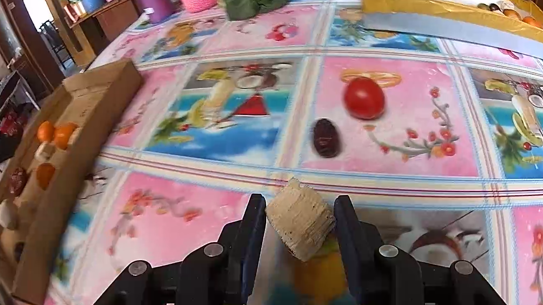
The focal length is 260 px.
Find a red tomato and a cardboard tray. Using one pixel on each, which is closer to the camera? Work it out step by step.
Red tomato: at (362, 94), depth ≈ 17.2 cm
Cardboard tray: at (91, 96), depth ≈ 28.8 cm
Comparison: 17.2 < 28.8
Closer to the camera: red tomato
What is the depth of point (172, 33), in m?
0.372
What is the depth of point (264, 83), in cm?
23.1
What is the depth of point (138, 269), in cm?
6.2
